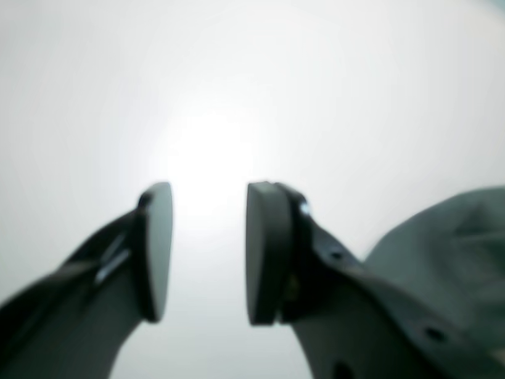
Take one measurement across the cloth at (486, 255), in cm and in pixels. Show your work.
Physical size ≈ 14.5 cm
Opposite edges: (479, 190), (498, 347)
Size in pixels = sqrt((498 - 479)^2 + (347 - 190)^2) = 158 px
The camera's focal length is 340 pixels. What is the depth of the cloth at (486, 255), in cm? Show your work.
Depth = focal length * physical size / size in pixels = 340 * 14.5 / 158 = 31.2 cm
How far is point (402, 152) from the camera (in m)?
0.361
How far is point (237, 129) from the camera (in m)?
0.317
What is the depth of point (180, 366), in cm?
22.2
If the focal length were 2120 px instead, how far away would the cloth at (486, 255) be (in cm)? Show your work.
Depth = focal length * physical size / size in pixels = 2120 * 14.5 / 158 = 194.6 cm
